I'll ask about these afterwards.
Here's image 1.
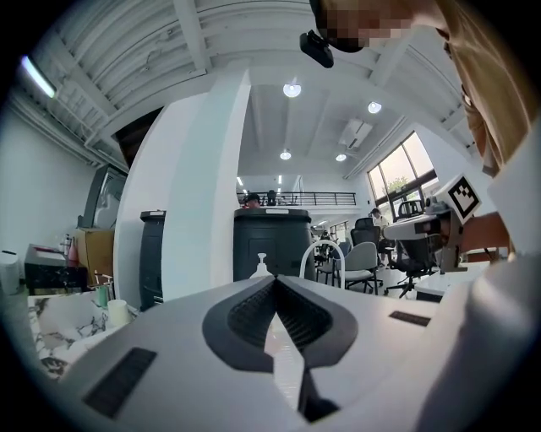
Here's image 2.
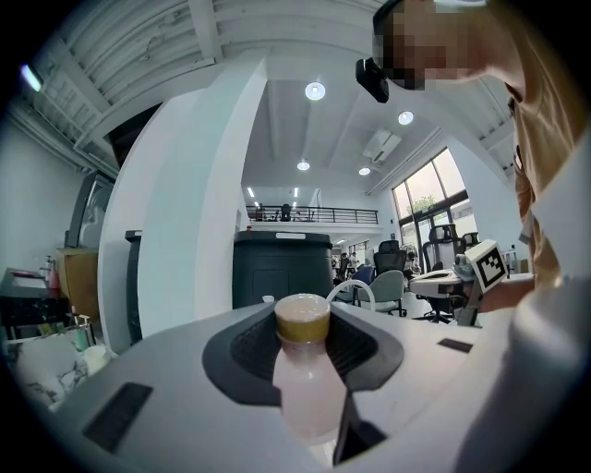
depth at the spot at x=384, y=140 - 150 inches
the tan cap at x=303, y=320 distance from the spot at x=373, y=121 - 224 inches
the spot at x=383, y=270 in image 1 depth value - 92 inches
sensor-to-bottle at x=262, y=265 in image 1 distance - 19 inches
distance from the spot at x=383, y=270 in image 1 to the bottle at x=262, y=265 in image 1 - 135 inches
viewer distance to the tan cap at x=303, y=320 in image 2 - 3 inches
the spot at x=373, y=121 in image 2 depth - 138 inches
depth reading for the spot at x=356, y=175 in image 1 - 229 inches
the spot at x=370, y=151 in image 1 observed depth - 167 inches
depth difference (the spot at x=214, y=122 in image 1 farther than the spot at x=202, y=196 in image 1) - 4 inches
